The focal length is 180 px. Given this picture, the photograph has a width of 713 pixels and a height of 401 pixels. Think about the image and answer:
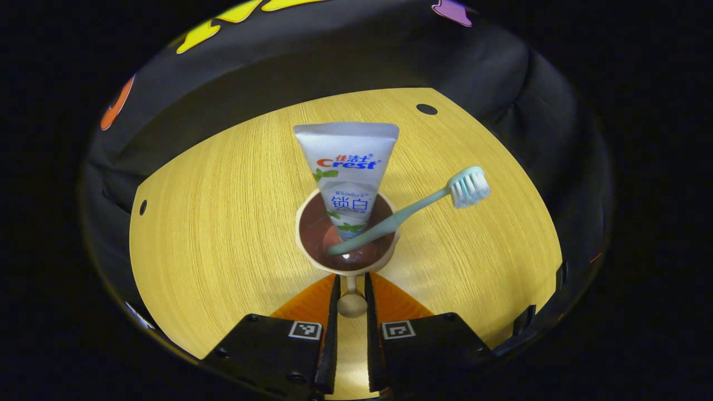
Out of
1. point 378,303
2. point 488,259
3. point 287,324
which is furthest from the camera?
point 488,259

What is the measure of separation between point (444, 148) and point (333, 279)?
31.4cm

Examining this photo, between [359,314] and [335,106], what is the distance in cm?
40.5

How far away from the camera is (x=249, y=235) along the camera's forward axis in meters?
0.23

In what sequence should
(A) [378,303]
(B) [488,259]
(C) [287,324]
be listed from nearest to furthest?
1. (C) [287,324]
2. (A) [378,303]
3. (B) [488,259]

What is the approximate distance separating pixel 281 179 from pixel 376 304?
0.814 ft

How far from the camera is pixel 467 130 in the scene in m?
0.32

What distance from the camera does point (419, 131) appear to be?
0.31 meters

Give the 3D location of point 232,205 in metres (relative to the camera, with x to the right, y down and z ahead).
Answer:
(-0.206, 0.001, 0.251)

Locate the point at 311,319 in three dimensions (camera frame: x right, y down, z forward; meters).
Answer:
(-0.022, 0.066, 0.071)

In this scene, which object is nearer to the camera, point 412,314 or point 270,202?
point 412,314

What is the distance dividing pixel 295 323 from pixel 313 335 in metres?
0.01

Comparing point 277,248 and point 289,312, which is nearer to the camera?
point 289,312

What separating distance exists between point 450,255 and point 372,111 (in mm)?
338

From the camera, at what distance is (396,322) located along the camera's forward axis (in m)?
0.07

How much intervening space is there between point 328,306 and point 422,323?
2.10 inches

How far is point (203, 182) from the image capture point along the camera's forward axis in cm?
26.8

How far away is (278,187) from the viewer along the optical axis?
0.26 meters

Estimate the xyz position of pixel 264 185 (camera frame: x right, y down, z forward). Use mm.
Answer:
(-145, -35, 263)

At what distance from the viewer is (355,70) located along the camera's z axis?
0.29 m

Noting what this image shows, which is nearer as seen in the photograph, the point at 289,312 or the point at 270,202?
the point at 289,312

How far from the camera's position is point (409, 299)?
0.09 m

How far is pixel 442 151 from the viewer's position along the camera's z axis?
0.29 m
